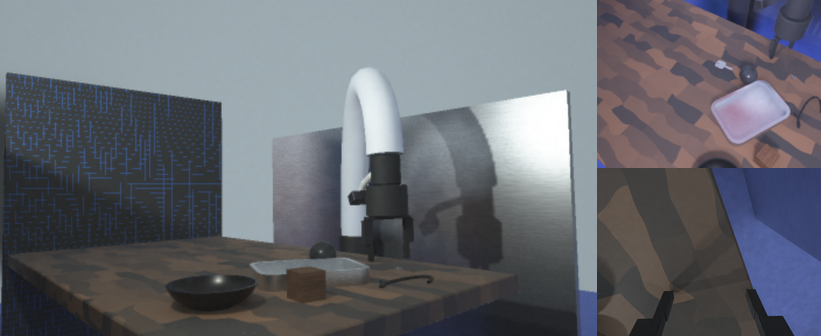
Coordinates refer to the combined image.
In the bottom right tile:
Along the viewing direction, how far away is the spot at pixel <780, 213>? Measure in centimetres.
56.9 centimetres
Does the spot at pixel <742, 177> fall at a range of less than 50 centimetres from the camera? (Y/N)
N
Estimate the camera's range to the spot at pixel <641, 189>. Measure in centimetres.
10.0 centimetres
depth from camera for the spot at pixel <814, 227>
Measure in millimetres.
392 millimetres
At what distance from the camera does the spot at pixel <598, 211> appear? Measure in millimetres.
106 millimetres
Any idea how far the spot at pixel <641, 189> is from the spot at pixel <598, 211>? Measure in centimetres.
3.8 centimetres
